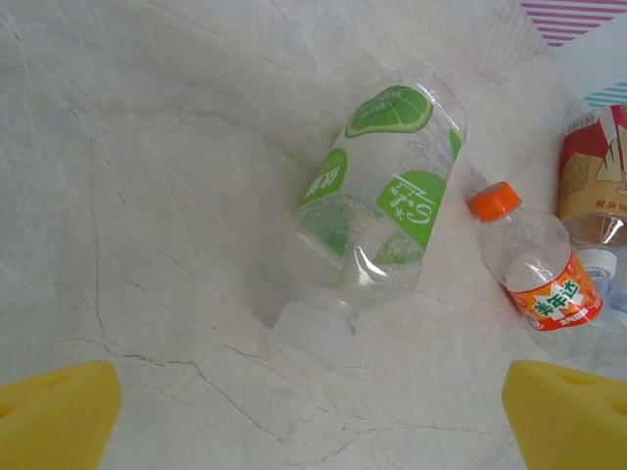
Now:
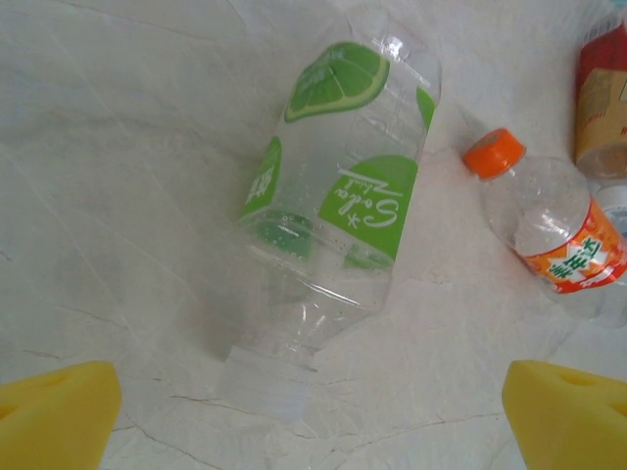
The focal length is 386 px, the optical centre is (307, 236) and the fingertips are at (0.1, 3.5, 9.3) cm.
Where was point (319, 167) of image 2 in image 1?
[379, 169]
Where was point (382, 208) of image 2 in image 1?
[420, 209]
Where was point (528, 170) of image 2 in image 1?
[522, 218]
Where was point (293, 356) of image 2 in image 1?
[341, 310]
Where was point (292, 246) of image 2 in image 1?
[354, 222]
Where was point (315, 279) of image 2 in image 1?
[366, 252]
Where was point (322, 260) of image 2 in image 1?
[374, 238]
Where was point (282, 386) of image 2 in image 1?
[330, 333]
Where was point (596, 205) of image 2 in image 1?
[575, 256]
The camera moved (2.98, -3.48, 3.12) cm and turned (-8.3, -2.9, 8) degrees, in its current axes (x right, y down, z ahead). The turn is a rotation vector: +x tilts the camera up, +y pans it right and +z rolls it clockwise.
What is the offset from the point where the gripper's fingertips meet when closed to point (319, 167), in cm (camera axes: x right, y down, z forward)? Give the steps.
Same point in image 1: (379, 169)
Lens distortion: small
Corrected for the turn = (379, 169) rotated by (8.3, 2.9, -8) degrees = (388, 97)
Disparity in y = 97 - 167 = -70 px
Pixels from centre = 97 - 236 = -139 px
Depth = (focal length · move down - pixels from centre · move ahead) / disparity = (386 · (-3.48) - (-139) · 3.12) / (-70) = (-1343.28 - (-433.68)) / (-70) = -909.6 / (-70) = 13.0 cm
Right of the camera = (x - centre x) · depth / focal length = (319 - 307) · 13.0 / 386 = 0.4 cm
Down from the camera = (y - centre y) · depth / focal length = (167 - 236) · 13.0 / 386 = -2.3 cm
Offset = (right, down, depth) - fingertips = (0.4, -2.3, 13.0) - (0.1, 3.5, 9.3) = (0.3, -5.8, 3.7) cm
Between the fingers? no
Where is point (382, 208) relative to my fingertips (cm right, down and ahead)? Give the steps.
Same point in image 1: (420, 209)
Lens distortion: small
Corrected for the turn = (420, 209) rotated by (8.3, 2.9, -8) degrees = (435, 133)
Disparity in y = 133 - 208 = -75 px
Pixels from centre = 133 - 236 = -103 px
Depth = (focal length · move down - pixels from centre · move ahead) / disparity = (386 · (-3.48) - (-103) · 3.12) / (-75) = (-1343.28 - (-321.36)) / (-75) = -1021.92 / (-75) = 13.6 cm
Right of the camera = (x - centre x) · depth / focal length = (382 - 307) · 13.6 / 386 = 2.6 cm
Down from the camera = (y - centre y) · depth / focal length = (208 - 236) · 13.6 / 386 = -1.0 cm
Offset = (right, down, depth) - fingertips = (2.6, -1.0, 13.6) - (0.1, 3.5, 9.3) = (2.5, -4.5, 4.3) cm
Between the fingers? no
